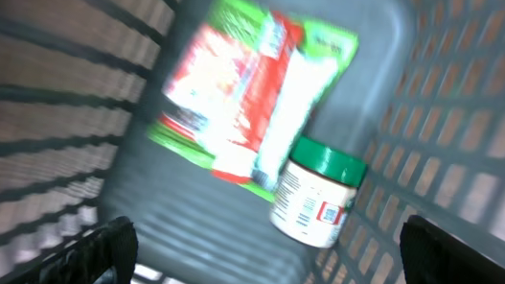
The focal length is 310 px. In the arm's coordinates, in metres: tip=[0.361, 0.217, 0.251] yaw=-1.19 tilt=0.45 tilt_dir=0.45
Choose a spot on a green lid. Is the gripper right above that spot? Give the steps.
Green lid: at (325, 160)
Going straight down, the gripper lands at: (276, 160)
Error right in the picture ≈ 0.041 m
Error up in the picture ≈ 0.003 m
Picture right, in the arm's axes = (cos(yaw), sin(yaw)) = (cos(-1.19), sin(-1.19)) = (0.372, -0.928)
Picture up, in the arm's axes = (-sin(yaw), cos(yaw)) = (0.928, 0.372)
Move = error right × picture right + error up × picture up = 0.041 × (0.372, -0.928) + 0.003 × (0.928, 0.372) = (0.018, -0.037) m
New position = tip + move = (0.361, 0.217) + (0.018, -0.037) = (0.379, 0.180) m
Length of the move = √(0.018² + (-0.037)²) = 0.041 m
Lined up (within 0.02 m)? 0.041 ≥ 0.02, so no
